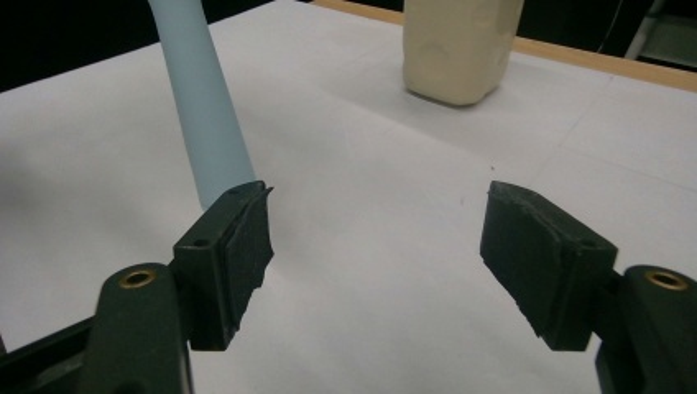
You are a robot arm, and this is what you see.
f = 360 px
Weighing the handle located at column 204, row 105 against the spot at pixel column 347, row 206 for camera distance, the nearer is the handle located at column 204, row 105.
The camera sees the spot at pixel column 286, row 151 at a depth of 29.3 centimeters.
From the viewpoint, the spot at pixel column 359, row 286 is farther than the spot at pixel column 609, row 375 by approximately 13.7 centimeters.
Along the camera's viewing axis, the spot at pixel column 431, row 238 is 22.0 centimeters out.
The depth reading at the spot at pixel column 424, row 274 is 20.2 centimeters.
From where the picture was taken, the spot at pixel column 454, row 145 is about 28.6 centimeters away.
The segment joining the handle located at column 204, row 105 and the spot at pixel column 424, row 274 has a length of 14.6 centimeters.
